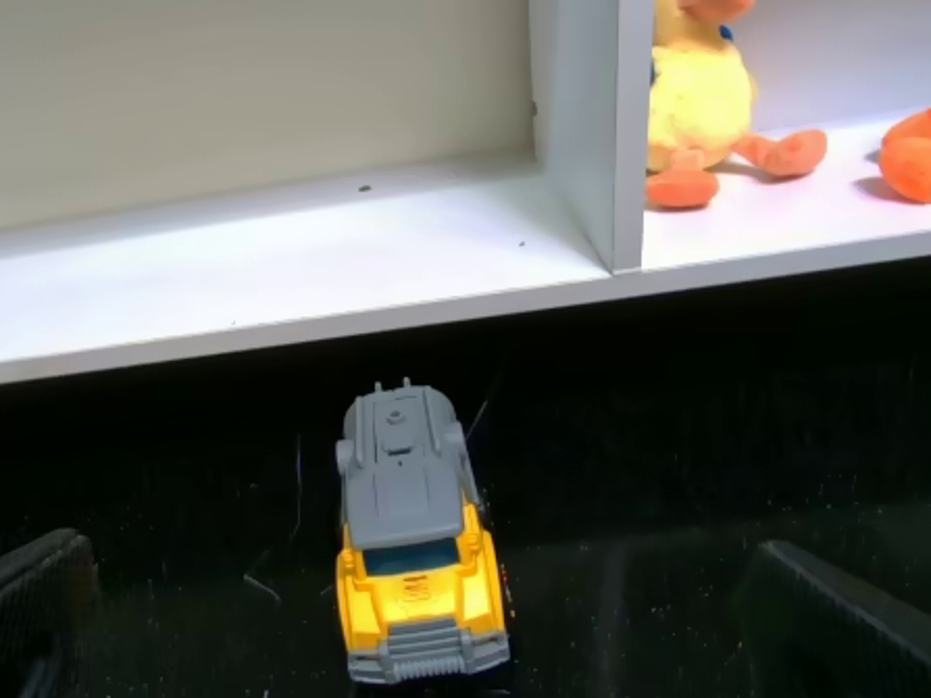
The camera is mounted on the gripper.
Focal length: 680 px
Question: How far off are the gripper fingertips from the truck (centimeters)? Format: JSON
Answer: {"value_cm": 13.7}

